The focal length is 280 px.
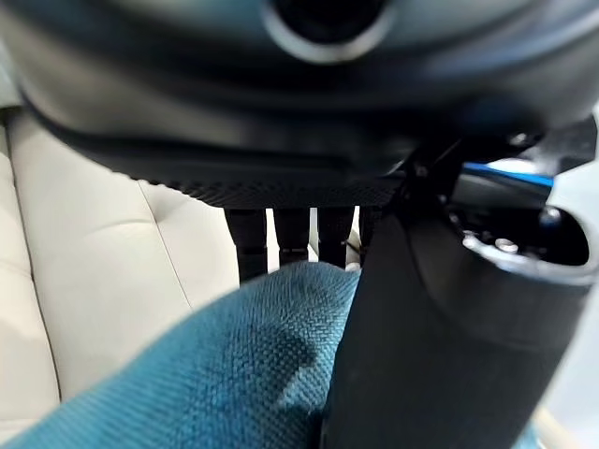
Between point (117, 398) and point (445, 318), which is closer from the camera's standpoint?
point (445, 318)

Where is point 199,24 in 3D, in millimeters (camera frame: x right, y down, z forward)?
(-15, -28, 38)

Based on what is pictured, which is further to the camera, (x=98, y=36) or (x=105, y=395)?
(x=105, y=395)

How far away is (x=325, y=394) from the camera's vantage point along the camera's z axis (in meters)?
0.083

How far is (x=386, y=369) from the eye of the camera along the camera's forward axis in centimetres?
6.2

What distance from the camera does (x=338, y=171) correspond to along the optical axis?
0.063 metres

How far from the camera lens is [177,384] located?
0.248ft

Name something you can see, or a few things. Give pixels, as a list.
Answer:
- cushion (215,375)

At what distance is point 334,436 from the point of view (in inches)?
2.97

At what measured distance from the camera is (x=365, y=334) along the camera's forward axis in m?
0.066

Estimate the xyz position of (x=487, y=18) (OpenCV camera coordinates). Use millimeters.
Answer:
(23, -29, 38)

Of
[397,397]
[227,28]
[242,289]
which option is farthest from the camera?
[242,289]

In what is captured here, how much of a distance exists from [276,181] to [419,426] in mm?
62

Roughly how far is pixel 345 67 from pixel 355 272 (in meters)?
0.088

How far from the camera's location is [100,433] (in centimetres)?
6.9

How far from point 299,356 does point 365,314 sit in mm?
31

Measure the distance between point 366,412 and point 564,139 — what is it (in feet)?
0.236

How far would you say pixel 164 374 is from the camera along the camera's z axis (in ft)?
0.255
